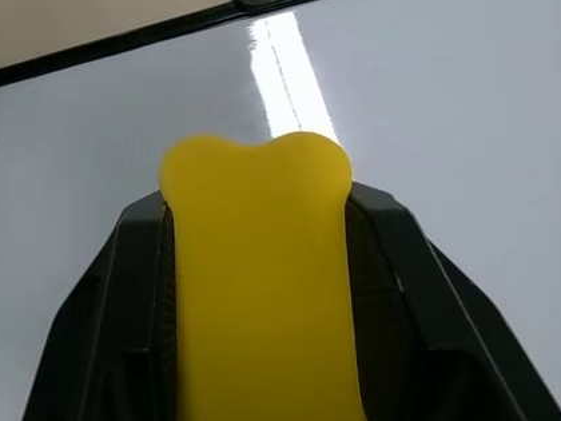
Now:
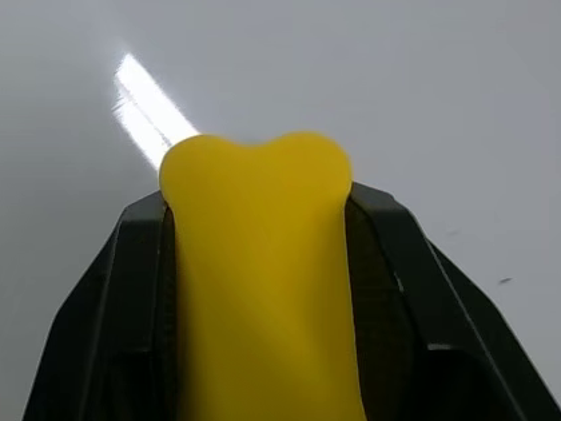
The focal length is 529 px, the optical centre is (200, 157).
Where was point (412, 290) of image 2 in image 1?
on the gripper
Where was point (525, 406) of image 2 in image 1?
on the gripper
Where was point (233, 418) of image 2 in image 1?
moved
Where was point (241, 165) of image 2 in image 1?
moved
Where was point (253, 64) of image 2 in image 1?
hidden
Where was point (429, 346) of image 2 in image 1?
on the gripper
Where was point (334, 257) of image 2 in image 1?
moved
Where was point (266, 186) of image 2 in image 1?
moved
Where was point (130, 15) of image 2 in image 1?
hidden
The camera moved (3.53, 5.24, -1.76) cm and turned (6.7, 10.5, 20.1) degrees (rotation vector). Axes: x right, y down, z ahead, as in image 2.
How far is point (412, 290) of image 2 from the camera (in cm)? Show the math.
In image 1: it moves with the camera, so can't triangulate
Depth by eye ≈ 6.6 cm
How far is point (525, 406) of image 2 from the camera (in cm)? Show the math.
In image 1: it moves with the camera, so can't triangulate
Depth by eye ≈ 5.7 cm
